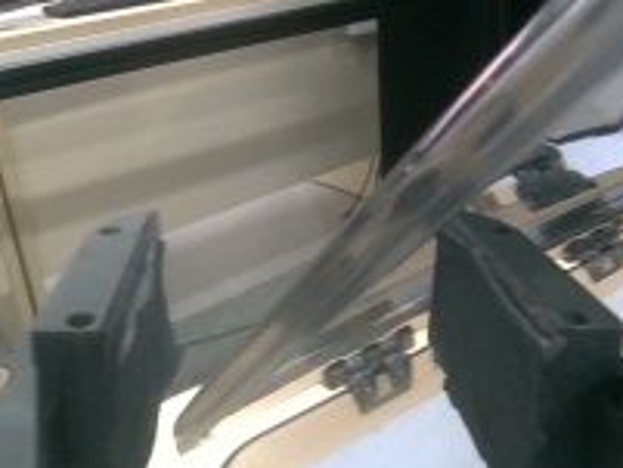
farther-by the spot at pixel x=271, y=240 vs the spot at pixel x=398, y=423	5.9 feet.
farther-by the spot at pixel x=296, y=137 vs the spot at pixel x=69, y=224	1.0 feet.
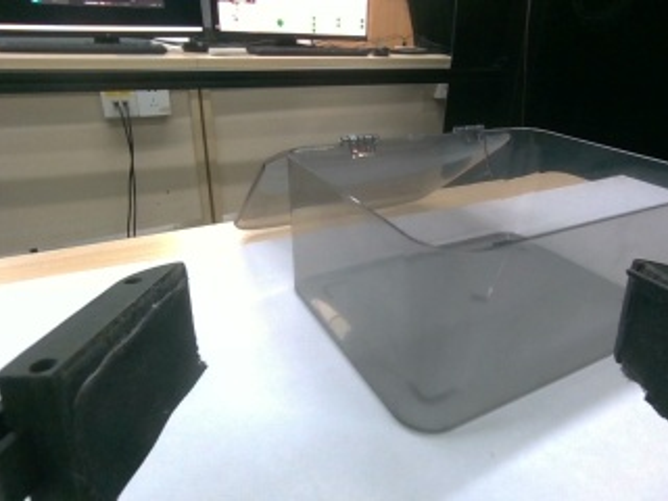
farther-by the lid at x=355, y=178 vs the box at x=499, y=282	0.5 feet.
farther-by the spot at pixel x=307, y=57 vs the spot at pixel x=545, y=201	3.6 feet.
